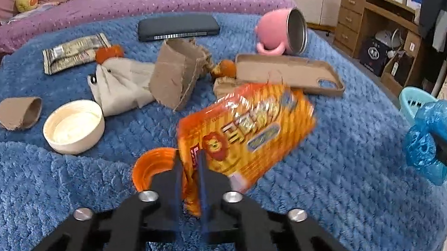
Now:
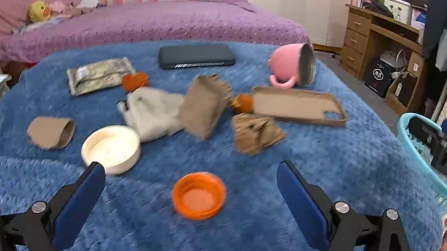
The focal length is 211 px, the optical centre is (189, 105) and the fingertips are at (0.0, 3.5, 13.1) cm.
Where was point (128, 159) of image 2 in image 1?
[88, 135]
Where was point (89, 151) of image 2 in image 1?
[53, 130]
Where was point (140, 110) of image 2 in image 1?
[108, 82]
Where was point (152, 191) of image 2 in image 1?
[113, 171]
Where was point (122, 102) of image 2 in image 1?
[91, 75]
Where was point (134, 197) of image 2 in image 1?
[92, 177]
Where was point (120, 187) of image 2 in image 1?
[77, 167]
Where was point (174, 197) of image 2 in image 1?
[134, 176]
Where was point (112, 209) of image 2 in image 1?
[67, 192]
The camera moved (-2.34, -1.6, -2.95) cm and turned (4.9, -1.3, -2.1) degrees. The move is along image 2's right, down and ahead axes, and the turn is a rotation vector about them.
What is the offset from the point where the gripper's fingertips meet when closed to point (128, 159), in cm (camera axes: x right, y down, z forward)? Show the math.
Same point in image 1: (88, 135)
Lens distortion: too large to triangulate
Estimated depth ≈ 18.6 cm
Right of the camera ≈ -5.7 cm
Down from the camera ≈ 5.0 cm
From the fingertips = (right, down, depth) − fingertips = (-5.7, 5.0, 18.6) − (0.0, 3.5, 13.1) = (-5.7, 1.5, 5.5) cm
Is that point where the fingertips would close? no
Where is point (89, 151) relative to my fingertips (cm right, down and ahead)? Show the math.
Same point in image 1: (53, 130)
Lens distortion: too large to triangulate
Estimated depth ≈ 19.5 cm
Right of the camera ≈ -10.3 cm
Down from the camera ≈ 4.8 cm
From the fingertips = (right, down, depth) − fingertips = (-10.3, 4.8, 19.5) − (0.0, 3.5, 13.1) = (-10.3, 1.3, 6.4) cm
Is that point where the fingertips would close? no
